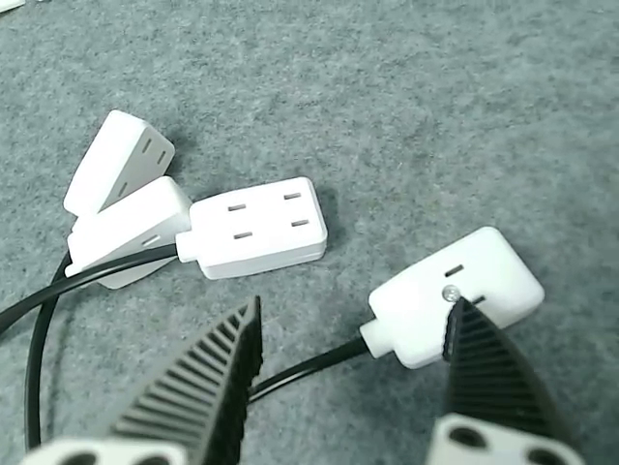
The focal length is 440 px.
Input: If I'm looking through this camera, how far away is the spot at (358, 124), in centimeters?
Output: Approx. 20.6 centimeters.
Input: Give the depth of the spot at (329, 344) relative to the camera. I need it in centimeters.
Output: Approx. 16.9 centimeters.
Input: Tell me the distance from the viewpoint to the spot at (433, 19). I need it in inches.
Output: Approx. 8.8 inches.
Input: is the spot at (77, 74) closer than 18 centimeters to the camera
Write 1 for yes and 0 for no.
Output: 0
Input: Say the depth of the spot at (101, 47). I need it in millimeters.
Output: Approx. 273 millimeters.
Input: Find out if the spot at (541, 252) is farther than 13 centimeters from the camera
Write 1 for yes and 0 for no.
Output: 1
